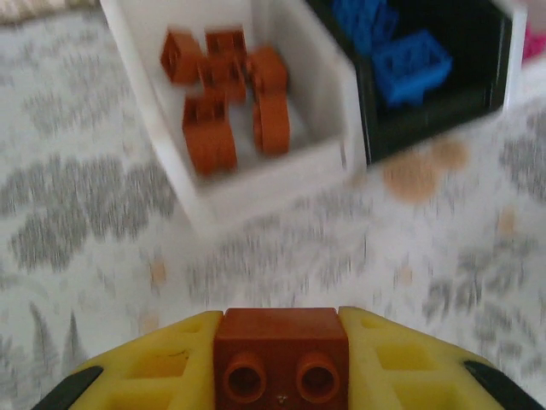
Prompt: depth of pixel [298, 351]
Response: 73 mm

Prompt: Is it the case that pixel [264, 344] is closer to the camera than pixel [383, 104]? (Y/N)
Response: Y

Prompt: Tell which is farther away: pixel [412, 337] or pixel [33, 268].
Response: pixel [33, 268]

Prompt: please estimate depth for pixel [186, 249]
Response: 230 mm

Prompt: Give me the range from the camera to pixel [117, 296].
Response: 216 mm

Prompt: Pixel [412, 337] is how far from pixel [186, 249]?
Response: 182 mm

